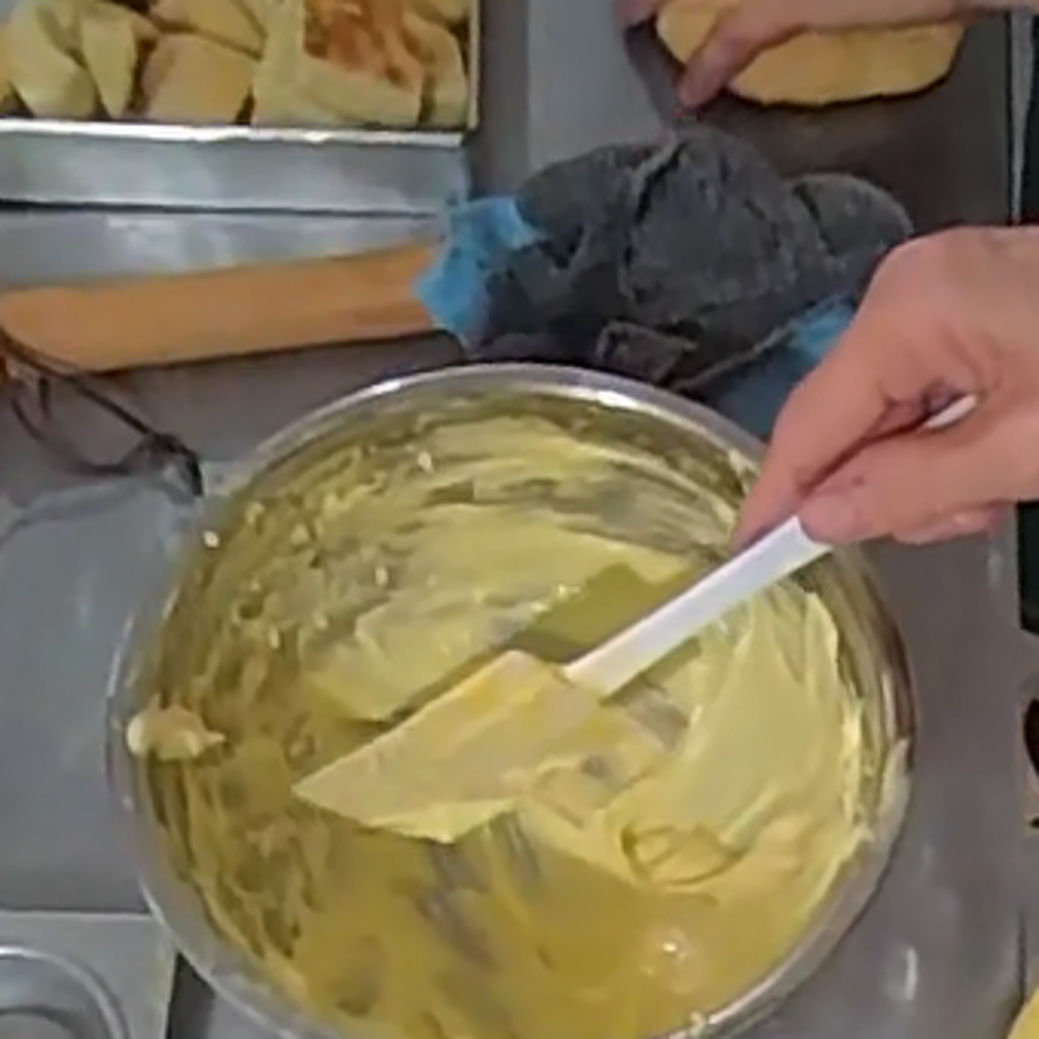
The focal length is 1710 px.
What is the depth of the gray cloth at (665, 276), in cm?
56.2
